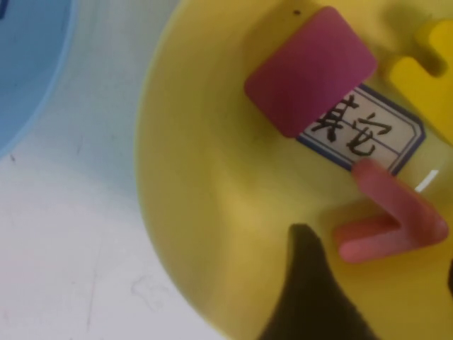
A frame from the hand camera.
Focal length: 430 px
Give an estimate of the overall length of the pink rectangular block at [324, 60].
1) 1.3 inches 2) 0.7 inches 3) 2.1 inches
1
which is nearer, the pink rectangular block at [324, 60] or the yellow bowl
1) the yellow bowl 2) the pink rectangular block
2
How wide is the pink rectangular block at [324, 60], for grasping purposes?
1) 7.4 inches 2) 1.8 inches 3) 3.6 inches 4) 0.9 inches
4
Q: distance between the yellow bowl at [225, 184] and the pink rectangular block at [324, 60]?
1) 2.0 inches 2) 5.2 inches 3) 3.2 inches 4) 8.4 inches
1
